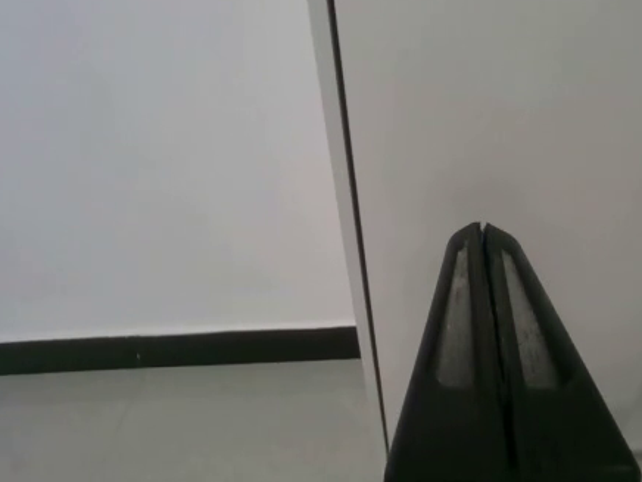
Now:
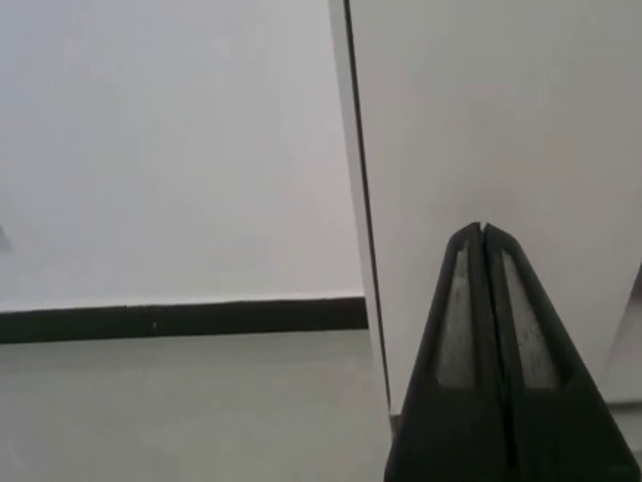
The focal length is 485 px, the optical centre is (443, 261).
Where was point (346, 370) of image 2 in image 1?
[343, 406]
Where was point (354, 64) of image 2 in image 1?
[343, 100]
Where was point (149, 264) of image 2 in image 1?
[131, 293]
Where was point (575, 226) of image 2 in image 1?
[601, 278]
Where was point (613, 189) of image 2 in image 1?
out of view
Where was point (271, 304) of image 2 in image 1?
[263, 334]
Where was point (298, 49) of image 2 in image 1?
[289, 66]
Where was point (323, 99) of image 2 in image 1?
[317, 120]
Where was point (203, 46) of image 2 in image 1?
[185, 63]
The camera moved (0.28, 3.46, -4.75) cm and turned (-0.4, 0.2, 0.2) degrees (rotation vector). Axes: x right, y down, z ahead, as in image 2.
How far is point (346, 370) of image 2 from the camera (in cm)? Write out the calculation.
In image 1: (343, 406)
Lens distortion: small
Without the rotation = (343, 406) rotated by (0.4, -0.2, -0.2) degrees = (342, 403)
Shift in y = 403 − 370 = 33 px
Pixels from centre = 403 − 261 = 142 px
Depth = (focal length × move down − pixels from centre × move ahead) / shift = (485 × 3.46 − 142 × (-4.75)) / 33 = (1678.1 − (-674.5)) / 33 = 2352.6 / 33 = 71.3 cm
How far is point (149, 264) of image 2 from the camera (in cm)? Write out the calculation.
In image 1: (131, 293)
Lens distortion: small
Without the rotation = (131, 293) rotated by (0.4, -0.2, -0.2) degrees = (129, 291)
Shift in y = 291 − 264 = 27 px
Pixels from centre = 291 − 261 = 30 px
Depth = (focal length × move down − pixels from centre × move ahead) / shift = (485 × 3.46 − 30 × (-4.75)) / 27 = (1678.1 − (-142.5)) / 27 = 1820.6 / 27 = 67.4 cm
